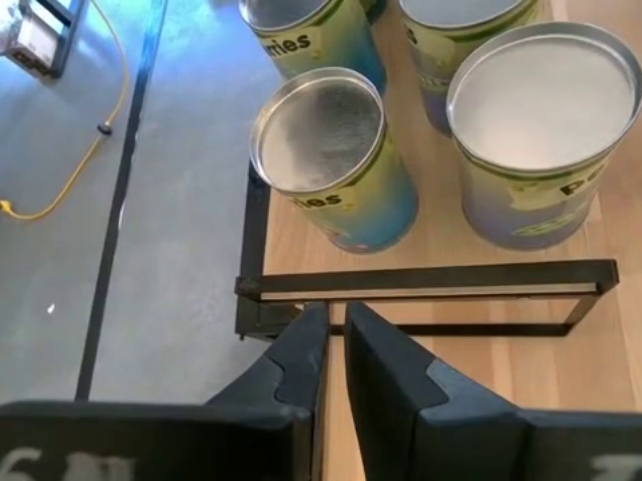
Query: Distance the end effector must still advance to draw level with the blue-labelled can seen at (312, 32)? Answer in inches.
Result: 6.7
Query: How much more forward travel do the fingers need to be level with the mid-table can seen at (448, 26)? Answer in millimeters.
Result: 123
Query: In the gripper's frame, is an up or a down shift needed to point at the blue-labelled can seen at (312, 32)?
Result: up
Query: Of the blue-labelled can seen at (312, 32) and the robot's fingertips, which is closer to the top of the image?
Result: The blue-labelled can seen at (312, 32).
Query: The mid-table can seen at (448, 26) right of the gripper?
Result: Yes.
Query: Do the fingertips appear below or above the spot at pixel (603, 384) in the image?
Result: Above.
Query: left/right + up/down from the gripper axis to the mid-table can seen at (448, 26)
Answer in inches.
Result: right by 2.4 and up by 3.2
